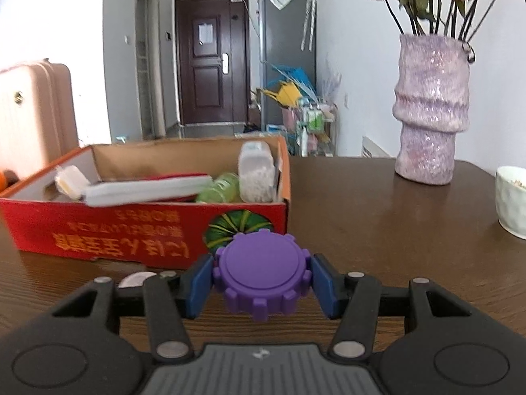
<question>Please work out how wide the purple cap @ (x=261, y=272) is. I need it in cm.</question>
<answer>4.4 centimetres.</answer>
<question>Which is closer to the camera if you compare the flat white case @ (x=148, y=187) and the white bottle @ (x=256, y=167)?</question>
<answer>The flat white case.</answer>
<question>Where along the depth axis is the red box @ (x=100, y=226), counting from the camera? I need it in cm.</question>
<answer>24.5 centimetres.</answer>
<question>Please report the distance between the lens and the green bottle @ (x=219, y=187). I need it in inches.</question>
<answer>14.2 inches.</answer>
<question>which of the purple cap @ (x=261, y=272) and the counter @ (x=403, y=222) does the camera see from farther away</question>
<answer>The counter.</answer>
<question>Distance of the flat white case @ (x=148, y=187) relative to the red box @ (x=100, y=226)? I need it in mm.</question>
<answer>63 millimetres.</answer>
